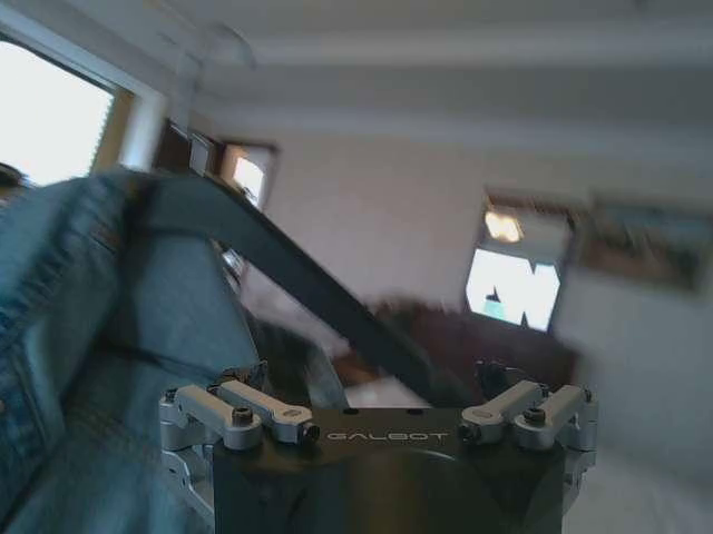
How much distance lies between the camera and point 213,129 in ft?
15.784
